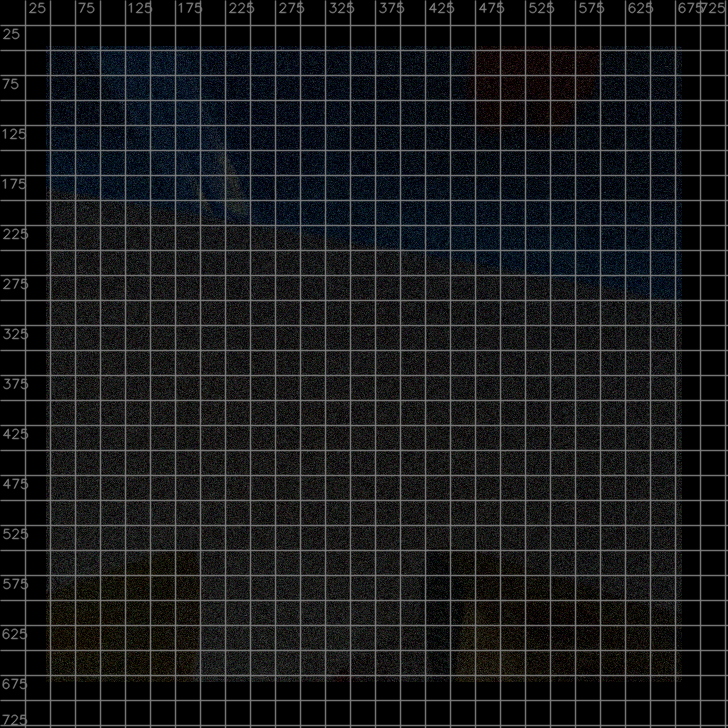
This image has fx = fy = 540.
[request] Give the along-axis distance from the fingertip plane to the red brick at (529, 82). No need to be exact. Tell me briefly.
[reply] Roughly 9 centimetres.
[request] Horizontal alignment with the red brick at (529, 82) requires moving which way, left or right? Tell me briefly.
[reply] Right for the red brick at (529, 82).
